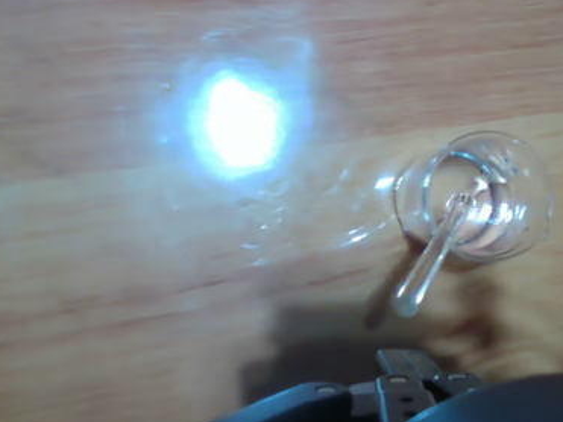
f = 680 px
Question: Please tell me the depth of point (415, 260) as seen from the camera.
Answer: around 46.1 centimetres

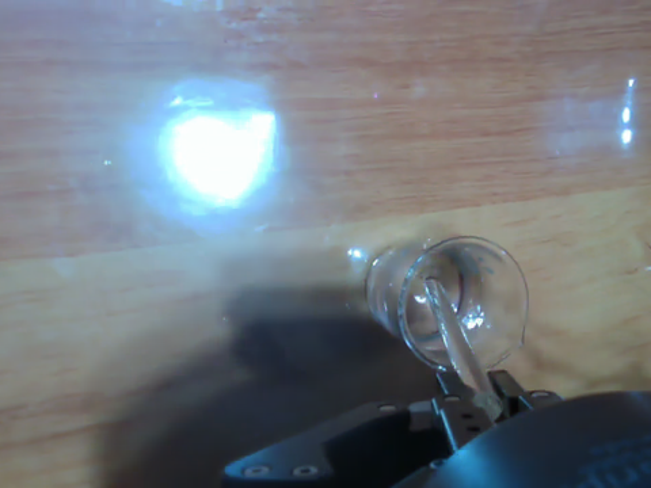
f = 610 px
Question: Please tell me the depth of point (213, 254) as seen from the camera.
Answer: around 37.5 centimetres

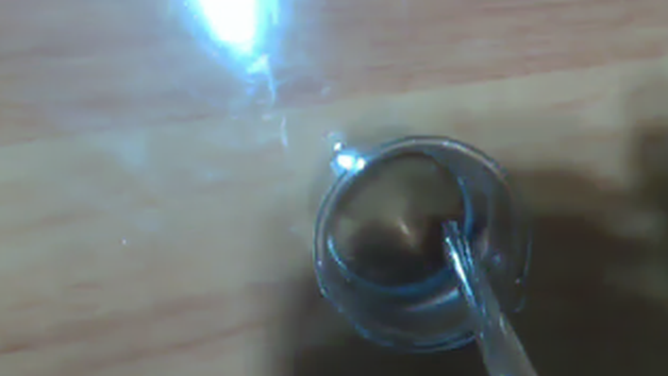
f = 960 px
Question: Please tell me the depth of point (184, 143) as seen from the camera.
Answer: around 39.2 centimetres

